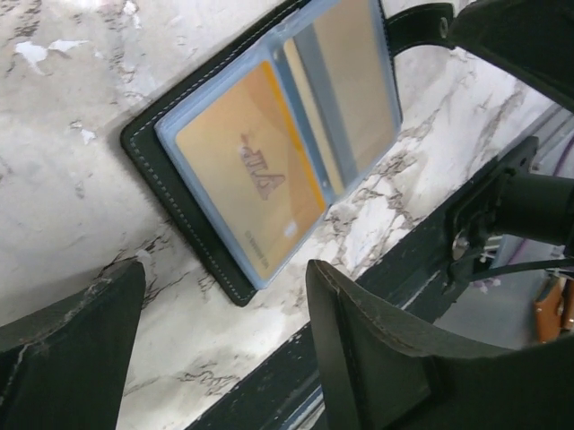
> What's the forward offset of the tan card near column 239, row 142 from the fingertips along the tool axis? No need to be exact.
0.04 m
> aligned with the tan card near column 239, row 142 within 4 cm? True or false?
True
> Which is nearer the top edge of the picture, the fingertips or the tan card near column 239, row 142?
The tan card near column 239, row 142
